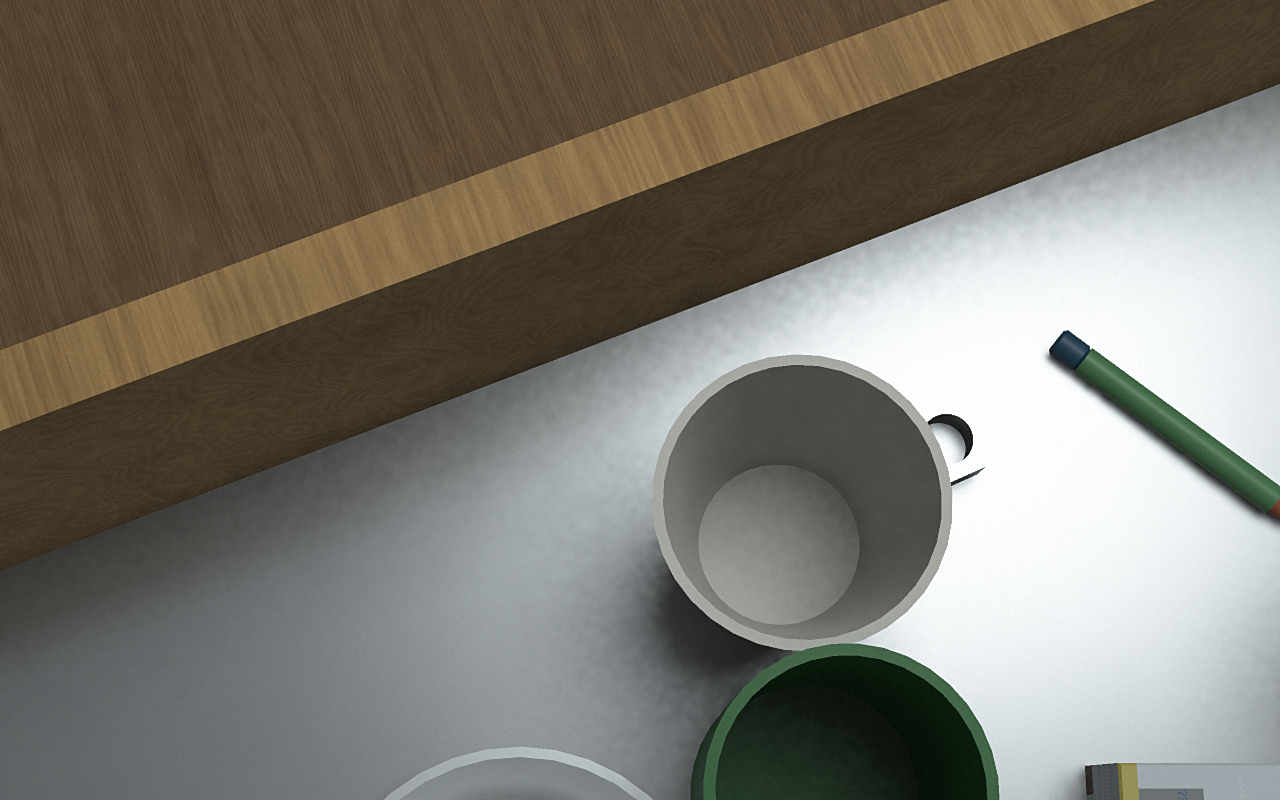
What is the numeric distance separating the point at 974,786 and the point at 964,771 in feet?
0.04

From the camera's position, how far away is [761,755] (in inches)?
20.34

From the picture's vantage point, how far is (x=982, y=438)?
0.53m

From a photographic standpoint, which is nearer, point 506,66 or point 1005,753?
point 1005,753

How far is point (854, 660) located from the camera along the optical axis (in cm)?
43.2

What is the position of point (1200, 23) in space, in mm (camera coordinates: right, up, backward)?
(160, 107, -477)

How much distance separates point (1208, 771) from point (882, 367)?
0.16 metres

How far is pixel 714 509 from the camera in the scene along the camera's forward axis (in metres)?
0.54

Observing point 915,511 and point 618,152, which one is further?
point 915,511

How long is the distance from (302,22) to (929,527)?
3.923 ft

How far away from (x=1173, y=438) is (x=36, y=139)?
1.22 meters

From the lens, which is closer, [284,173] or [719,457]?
[719,457]

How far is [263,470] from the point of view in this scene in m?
0.54

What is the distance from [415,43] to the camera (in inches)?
59.97

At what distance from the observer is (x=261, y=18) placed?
152.9cm

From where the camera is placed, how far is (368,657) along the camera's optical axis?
20.78 inches

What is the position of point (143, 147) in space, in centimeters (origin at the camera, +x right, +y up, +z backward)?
(-44.5, 22.6, -149.9)
